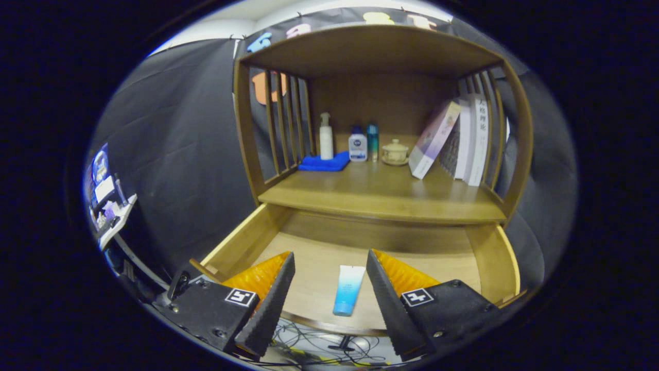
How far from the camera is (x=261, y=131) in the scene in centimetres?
103.9

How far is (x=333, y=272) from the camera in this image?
0.919 feet

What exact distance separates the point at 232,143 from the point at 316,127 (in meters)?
0.806

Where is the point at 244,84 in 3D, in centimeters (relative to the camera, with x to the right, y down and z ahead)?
(-19.5, -25.8, 24.5)

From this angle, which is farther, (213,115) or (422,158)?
(213,115)

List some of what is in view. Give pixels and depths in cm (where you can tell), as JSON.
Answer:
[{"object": "drawer", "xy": [494, 257]}, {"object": "blue tube", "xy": [349, 290], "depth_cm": 22.8}]

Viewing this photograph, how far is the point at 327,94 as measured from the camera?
0.498 meters

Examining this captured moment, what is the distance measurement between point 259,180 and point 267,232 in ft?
0.465

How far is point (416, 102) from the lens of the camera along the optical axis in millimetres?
422

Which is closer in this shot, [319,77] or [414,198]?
[414,198]

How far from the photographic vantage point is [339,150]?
604 millimetres

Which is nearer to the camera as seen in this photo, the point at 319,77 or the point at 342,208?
the point at 342,208

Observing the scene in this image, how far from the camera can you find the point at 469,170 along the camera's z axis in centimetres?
31.0

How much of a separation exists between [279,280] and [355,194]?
0.262 metres

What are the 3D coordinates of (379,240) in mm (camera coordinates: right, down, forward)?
(104, 137, 351)

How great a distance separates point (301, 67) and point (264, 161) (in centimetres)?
90.6

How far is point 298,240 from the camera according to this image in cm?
37.1

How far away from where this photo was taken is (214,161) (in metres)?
0.928
